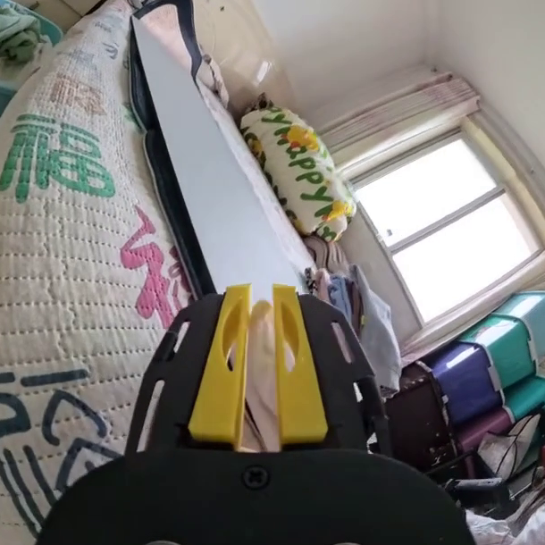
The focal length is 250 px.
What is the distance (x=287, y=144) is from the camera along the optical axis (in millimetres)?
1553

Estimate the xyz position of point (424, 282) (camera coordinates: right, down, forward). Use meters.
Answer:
(1.309, 0.081, 1.927)

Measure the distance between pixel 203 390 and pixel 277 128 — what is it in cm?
178.7

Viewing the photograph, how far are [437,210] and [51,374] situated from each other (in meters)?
2.56

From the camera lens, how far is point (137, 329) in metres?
0.13

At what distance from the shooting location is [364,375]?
0.247 feet

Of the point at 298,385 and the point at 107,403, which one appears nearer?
the point at 298,385

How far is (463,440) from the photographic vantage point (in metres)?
0.95

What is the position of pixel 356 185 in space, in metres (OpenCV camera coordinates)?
(0.812, -0.835, 2.252)

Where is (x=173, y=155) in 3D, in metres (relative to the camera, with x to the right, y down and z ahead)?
(-0.126, -0.152, 0.288)

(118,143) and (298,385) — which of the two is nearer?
(298,385)

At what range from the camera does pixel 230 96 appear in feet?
5.53

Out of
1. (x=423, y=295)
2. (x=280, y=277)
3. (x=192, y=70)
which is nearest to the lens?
(x=280, y=277)

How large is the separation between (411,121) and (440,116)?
1.063 feet

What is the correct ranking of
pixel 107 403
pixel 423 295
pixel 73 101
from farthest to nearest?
1. pixel 423 295
2. pixel 73 101
3. pixel 107 403

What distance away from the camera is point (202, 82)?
3.926ft

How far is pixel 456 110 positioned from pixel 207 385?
2907 millimetres

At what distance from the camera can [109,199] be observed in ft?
0.53

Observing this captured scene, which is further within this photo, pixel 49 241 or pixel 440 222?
pixel 440 222

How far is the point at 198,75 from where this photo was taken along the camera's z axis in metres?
1.13

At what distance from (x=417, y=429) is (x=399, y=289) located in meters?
1.07

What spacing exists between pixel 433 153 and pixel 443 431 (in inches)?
94.32

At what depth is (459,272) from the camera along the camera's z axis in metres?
1.83
